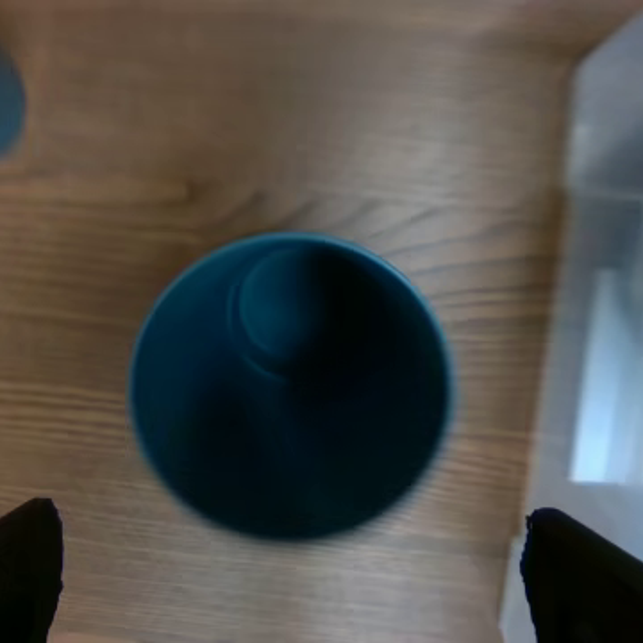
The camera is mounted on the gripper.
how far till the fingertips are even with the dark blue tall cup near (x=290, y=368)
In meters, please. Roughly is fine. Format: JSON
=> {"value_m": 0.19}
